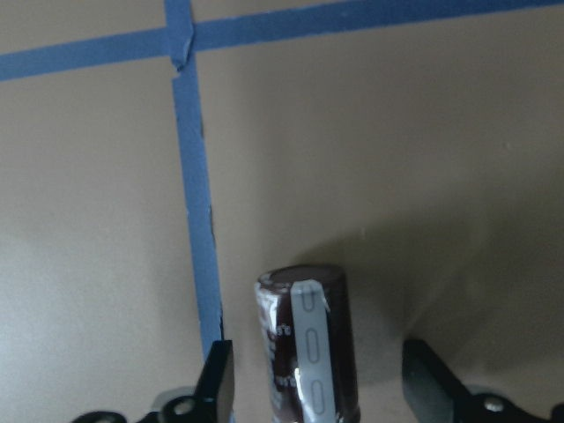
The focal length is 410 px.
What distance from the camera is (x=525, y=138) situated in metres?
0.13

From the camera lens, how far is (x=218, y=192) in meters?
0.15

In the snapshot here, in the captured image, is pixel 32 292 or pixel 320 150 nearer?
pixel 320 150

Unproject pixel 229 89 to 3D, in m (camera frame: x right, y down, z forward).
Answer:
(-0.020, -0.043, 0.144)

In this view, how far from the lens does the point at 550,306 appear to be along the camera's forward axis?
0.14 m

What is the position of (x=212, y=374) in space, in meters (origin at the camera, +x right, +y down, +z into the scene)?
(-0.023, 0.051, 0.128)

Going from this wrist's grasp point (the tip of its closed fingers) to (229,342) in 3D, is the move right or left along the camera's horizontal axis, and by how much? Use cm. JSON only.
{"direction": "left", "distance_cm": 3.3}

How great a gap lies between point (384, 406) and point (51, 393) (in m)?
0.14

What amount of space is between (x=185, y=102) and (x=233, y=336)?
89mm

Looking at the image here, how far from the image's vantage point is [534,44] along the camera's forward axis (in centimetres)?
12.7

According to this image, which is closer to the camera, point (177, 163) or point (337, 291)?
point (337, 291)

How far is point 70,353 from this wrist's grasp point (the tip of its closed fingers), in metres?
0.10

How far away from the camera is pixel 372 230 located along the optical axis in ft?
0.47

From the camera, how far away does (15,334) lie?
174 millimetres

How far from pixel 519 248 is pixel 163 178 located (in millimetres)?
127

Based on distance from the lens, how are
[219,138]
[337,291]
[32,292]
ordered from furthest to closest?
[32,292], [219,138], [337,291]

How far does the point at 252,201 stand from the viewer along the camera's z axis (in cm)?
14.9

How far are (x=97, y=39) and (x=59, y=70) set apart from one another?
20 millimetres

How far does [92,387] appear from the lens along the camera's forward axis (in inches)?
6.72

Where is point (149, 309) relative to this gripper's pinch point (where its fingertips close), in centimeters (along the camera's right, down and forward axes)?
(-6.6, -1.9, 0.1)

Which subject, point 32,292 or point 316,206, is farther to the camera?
point 32,292

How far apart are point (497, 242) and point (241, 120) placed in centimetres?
9.7

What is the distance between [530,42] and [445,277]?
8.0 centimetres

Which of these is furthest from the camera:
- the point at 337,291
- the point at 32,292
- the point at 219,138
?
the point at 32,292

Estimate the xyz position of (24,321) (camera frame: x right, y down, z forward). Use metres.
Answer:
(-0.111, 0.047, 0.172)

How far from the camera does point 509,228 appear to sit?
135 mm
